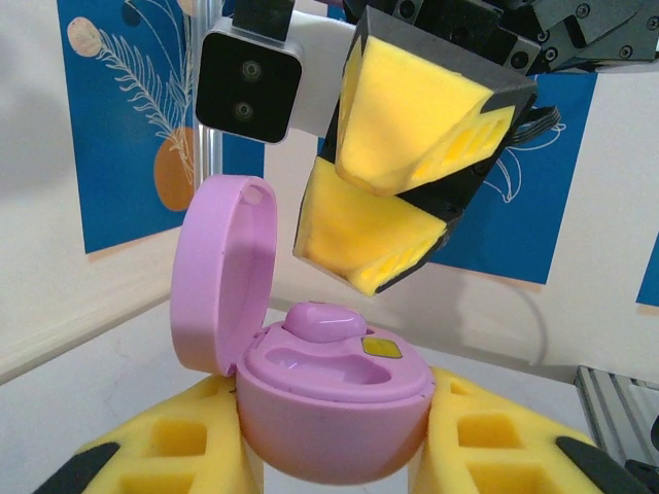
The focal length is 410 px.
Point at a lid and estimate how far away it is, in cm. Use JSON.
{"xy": [237, 270], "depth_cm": 9.7}
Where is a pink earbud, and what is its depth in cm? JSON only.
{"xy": [314, 321], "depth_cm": 9.1}
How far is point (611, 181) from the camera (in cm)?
58.1
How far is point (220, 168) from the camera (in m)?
0.830
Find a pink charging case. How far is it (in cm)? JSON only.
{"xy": [335, 391], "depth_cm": 6.4}
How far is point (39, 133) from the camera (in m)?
0.526
